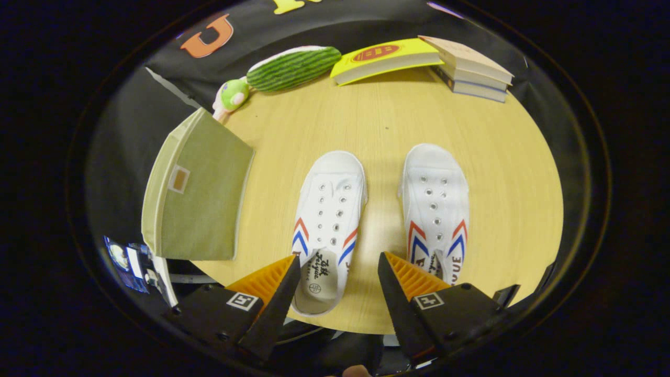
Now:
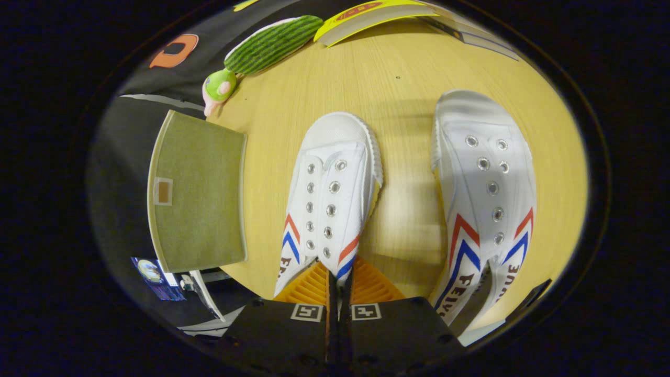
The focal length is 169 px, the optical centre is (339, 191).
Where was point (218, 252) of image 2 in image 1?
[212, 247]
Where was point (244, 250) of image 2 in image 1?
[234, 250]
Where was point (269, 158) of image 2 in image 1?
[275, 174]
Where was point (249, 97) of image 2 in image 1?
[260, 114]
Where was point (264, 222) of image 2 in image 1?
[260, 226]
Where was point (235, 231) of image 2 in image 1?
[230, 231]
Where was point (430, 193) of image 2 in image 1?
[396, 212]
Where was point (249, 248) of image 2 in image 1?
[240, 249]
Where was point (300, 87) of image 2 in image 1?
[310, 119]
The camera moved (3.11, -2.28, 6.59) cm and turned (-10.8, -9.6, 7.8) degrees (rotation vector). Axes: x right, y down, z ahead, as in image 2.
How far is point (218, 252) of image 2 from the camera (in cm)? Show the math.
In image 1: (212, 247)
Lens distortion: too large to triangulate
Depth ≈ 20.4 cm
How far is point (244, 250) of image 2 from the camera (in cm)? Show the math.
In image 1: (234, 250)
Lens distortion: too large to triangulate
Depth ≈ 25.7 cm
